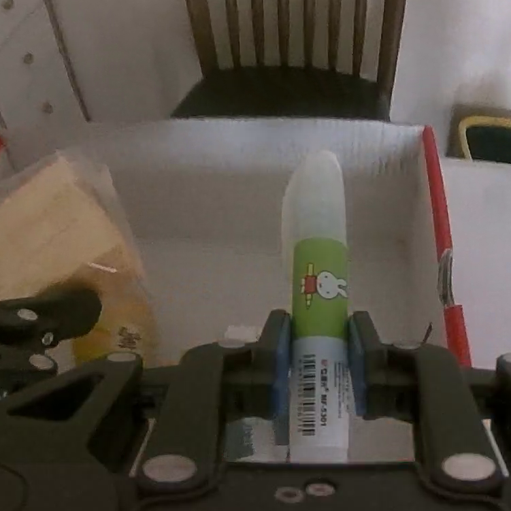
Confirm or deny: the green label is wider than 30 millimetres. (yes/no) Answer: no
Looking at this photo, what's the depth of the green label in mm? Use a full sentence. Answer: In camera coordinates, the green label has a depth of 139 millimetres.
